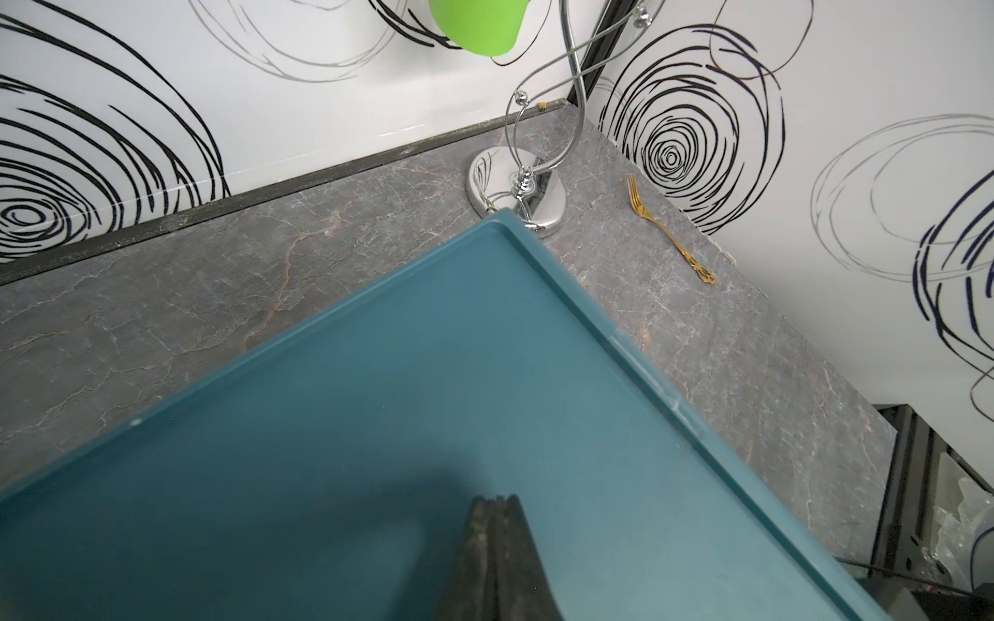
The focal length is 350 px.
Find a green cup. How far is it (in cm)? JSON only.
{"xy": [481, 24], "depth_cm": 28.8}
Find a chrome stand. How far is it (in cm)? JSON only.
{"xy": [512, 179], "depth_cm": 48.2}
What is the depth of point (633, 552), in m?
0.102
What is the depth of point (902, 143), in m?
0.429
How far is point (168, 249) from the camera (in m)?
0.321
